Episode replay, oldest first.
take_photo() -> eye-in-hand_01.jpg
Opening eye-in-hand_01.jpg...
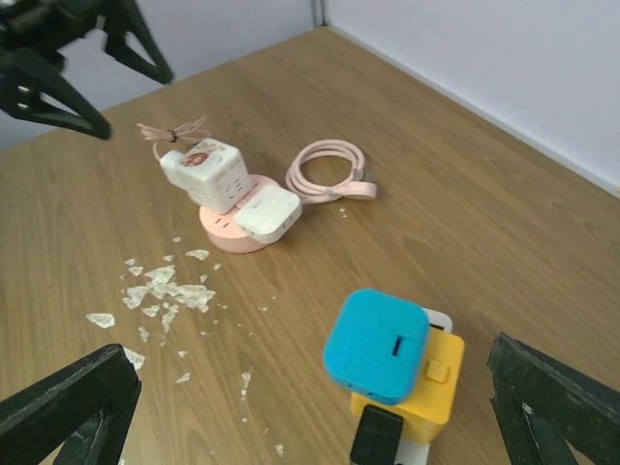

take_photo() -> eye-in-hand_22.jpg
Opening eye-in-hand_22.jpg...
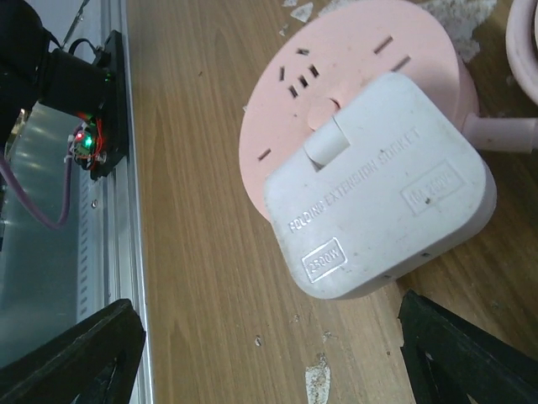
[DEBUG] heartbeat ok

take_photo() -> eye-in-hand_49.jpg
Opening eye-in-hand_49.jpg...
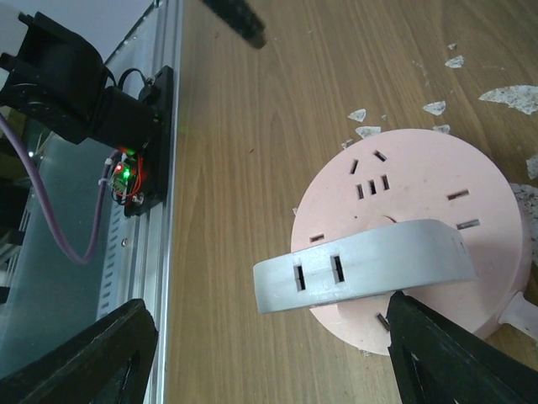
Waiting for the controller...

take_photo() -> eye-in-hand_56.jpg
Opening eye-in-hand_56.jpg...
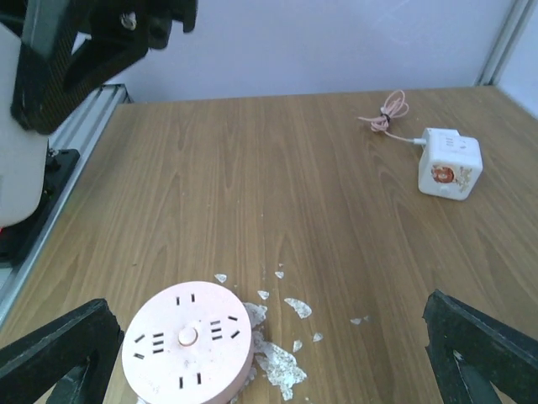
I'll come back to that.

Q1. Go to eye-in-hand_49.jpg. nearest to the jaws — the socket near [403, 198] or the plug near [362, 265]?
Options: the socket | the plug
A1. the plug

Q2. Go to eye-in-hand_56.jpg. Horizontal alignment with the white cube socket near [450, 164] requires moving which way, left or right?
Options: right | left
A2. right

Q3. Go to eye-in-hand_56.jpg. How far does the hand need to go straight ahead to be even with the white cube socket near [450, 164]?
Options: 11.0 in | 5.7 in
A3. 11.0 in

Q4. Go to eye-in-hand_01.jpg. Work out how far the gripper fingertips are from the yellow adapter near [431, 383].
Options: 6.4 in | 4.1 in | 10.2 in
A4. 6.4 in

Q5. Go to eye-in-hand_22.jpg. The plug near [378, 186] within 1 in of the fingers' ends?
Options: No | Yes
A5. No

